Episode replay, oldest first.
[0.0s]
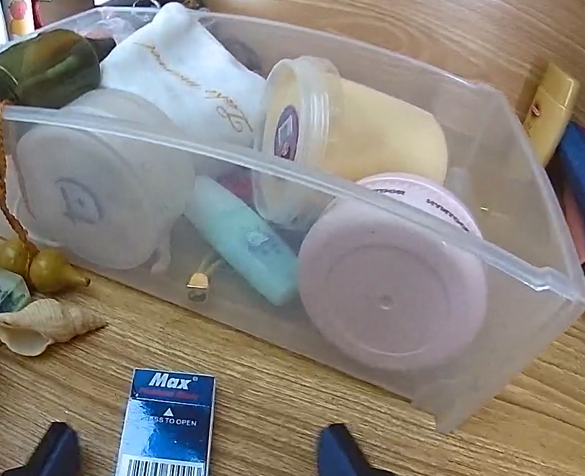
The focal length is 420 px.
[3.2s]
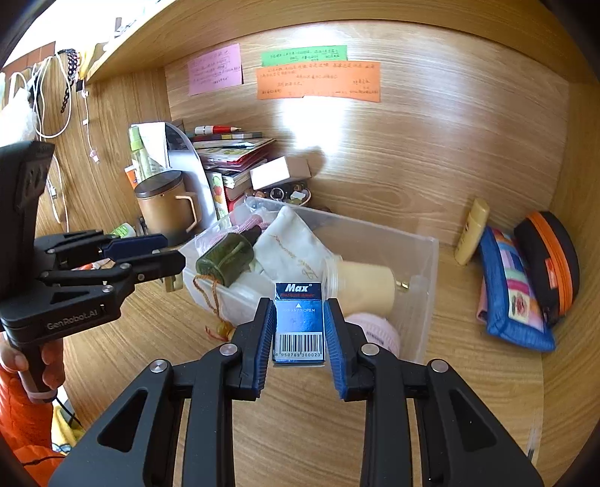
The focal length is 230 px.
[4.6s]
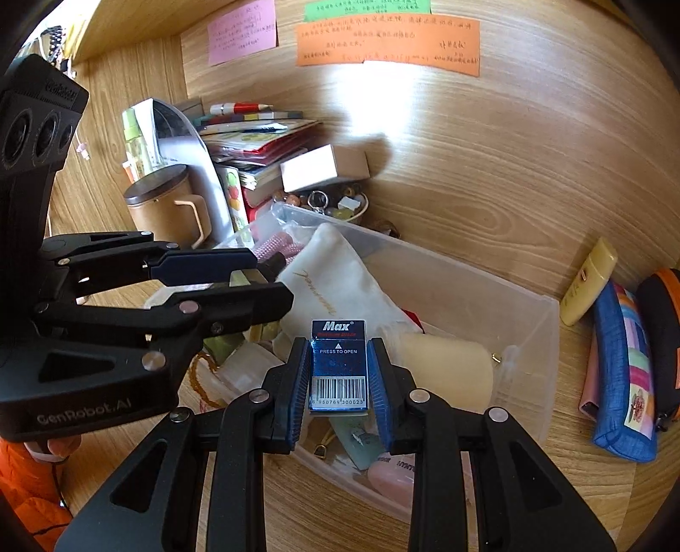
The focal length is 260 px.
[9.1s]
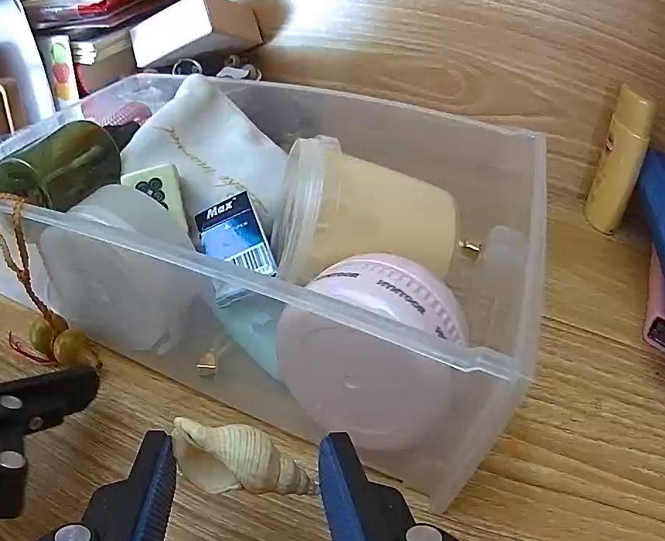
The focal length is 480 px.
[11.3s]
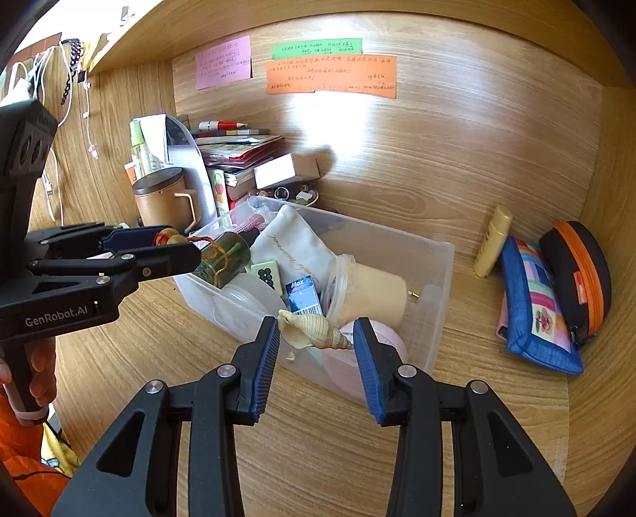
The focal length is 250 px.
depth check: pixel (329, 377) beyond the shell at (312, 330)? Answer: yes
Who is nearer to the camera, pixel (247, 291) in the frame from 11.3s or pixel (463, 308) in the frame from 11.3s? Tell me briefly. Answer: pixel (247, 291) in the frame from 11.3s
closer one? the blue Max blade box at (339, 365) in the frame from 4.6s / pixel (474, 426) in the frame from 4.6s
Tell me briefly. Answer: pixel (474, 426) in the frame from 4.6s
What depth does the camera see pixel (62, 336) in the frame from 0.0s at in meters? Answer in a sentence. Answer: Its depth is about 0.126 m.
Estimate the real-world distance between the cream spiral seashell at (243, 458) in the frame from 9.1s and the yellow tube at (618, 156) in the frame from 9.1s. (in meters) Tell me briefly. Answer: Approximately 0.296 m.
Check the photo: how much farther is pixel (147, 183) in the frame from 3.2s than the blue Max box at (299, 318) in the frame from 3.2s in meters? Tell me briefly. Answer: 0.201 m.
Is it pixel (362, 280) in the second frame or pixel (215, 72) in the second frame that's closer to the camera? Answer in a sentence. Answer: Pixel (362, 280) in the second frame sits closer.
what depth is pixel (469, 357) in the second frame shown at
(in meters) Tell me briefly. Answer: About 0.184 m from the camera.
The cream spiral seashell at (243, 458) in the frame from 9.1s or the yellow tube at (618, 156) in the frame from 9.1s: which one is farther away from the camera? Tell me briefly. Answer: the yellow tube
